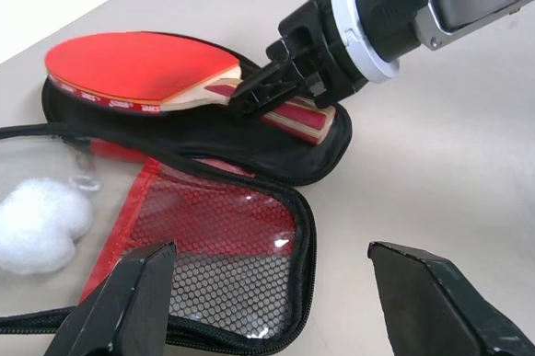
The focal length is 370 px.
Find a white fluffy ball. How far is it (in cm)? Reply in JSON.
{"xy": [28, 234], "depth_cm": 18.8}
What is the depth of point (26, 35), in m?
0.373
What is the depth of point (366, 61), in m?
0.202
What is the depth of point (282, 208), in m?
0.234
